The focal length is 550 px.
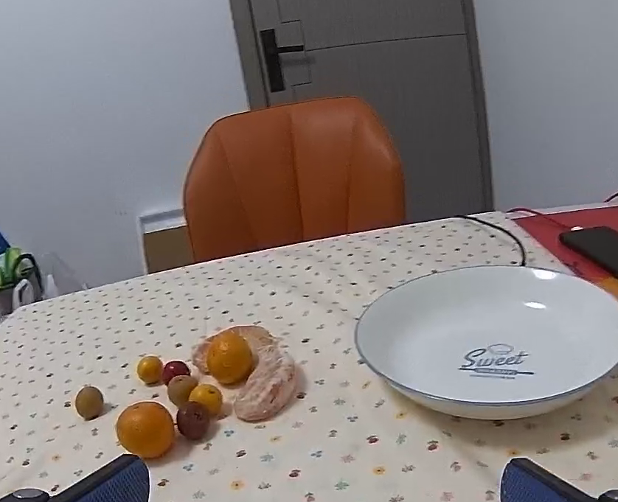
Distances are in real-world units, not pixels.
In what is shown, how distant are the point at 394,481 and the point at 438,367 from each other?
4.66 inches

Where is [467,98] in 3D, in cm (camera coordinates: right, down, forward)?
(60.1, -60.0, 200.8)

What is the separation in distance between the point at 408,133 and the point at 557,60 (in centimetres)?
76.2

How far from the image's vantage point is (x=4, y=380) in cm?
51.3

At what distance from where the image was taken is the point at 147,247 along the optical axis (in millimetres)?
2013

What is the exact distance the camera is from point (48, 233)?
2069 mm

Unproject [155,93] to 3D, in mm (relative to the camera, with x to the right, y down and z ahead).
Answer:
(-565, -597, 1947)

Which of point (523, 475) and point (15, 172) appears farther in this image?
point (15, 172)

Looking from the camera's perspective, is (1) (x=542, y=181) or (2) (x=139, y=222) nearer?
(1) (x=542, y=181)

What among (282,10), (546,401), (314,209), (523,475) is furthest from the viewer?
(282,10)

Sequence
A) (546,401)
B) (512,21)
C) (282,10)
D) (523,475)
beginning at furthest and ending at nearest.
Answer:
(282,10)
(512,21)
(546,401)
(523,475)

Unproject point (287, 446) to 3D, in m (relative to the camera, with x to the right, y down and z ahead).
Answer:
(-0.015, 0.127, 0.344)

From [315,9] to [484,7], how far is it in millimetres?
604

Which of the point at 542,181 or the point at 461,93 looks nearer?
the point at 542,181

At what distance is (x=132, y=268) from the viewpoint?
2.138m

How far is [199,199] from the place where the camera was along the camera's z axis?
1.153 metres

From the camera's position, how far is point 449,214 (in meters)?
2.145

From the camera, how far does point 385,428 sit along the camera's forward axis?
1.121ft

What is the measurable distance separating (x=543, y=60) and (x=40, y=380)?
1.496m

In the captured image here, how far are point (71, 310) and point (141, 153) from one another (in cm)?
145.4

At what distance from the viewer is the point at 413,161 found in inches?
81.83

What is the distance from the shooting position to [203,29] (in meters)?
1.888

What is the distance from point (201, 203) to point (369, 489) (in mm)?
931
